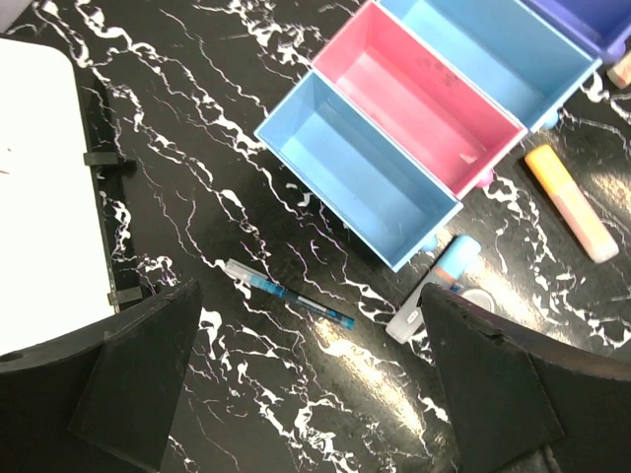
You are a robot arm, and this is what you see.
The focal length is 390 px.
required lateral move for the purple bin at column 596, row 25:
right
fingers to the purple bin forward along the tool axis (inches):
11.7
